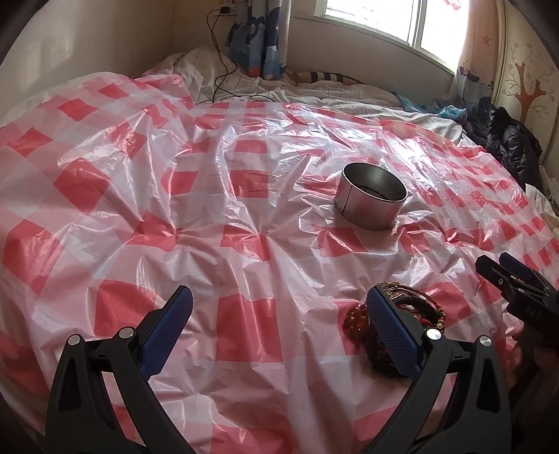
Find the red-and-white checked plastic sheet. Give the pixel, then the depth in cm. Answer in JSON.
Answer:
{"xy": [245, 195], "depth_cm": 29.0}

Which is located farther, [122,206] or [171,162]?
[171,162]

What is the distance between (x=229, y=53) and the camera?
2.530ft

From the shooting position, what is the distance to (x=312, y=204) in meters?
0.288

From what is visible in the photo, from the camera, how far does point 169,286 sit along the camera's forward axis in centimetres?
16.7

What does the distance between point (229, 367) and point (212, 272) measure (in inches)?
3.38

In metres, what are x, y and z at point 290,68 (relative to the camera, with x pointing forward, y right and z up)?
(0.900, 0.056, 0.825)

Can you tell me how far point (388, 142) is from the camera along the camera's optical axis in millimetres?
522

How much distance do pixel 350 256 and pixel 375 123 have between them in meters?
0.629

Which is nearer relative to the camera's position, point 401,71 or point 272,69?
point 272,69

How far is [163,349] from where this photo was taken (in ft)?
0.230

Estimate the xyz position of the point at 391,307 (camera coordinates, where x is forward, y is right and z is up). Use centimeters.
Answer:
(8.4, 5.1, -3.7)

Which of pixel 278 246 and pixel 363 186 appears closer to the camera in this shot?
pixel 278 246

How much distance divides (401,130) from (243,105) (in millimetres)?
536

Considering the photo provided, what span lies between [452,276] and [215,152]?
39.6 cm

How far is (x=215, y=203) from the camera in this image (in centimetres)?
26.5

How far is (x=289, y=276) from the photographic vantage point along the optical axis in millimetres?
193

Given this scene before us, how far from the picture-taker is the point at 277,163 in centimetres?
34.3

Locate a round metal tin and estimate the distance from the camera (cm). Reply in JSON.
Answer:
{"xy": [371, 201], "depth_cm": 24.6}
